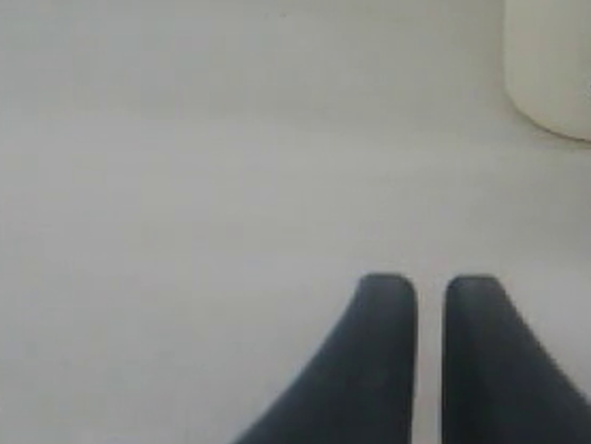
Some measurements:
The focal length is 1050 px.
is the point at (148, 169) closer than 200 millimeters to the camera
True or false?
false
How big is the depth gap between the point at (178, 56) and the point at (293, 242) (mm)?
129
depth of the point at (481, 413)
Measure in mm.
83
Depth reading at the point at (370, 199) (mm)?
458
How far is the point at (528, 370) away from the point at (293, 242) (mm)?
348
